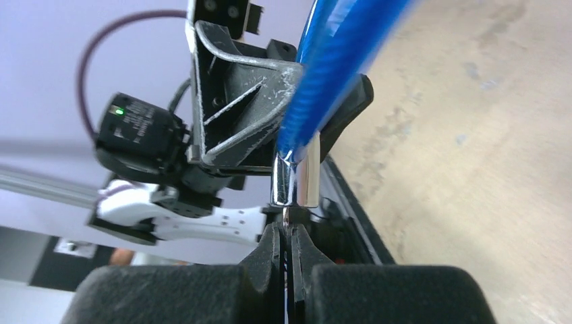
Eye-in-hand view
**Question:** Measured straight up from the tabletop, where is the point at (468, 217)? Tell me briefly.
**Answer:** Its height is 0.0 cm.

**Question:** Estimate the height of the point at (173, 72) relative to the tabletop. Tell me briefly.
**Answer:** It's 38.4 cm up.

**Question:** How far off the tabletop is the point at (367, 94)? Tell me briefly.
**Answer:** It's 22.7 cm up.

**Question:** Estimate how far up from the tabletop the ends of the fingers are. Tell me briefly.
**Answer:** The drop is 23.7 cm.

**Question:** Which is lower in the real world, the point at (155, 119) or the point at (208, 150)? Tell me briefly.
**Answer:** It's the point at (208, 150).

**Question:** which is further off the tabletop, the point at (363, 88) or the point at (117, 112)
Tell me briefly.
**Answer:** The point at (117, 112) is higher.

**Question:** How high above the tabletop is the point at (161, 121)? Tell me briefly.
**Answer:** Its height is 32.2 cm.

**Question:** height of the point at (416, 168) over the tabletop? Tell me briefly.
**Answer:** It's 0.0 cm up.

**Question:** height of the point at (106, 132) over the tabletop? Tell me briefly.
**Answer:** Its height is 35.6 cm.

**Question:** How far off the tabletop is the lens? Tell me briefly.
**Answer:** The camera is at 28.9 cm.

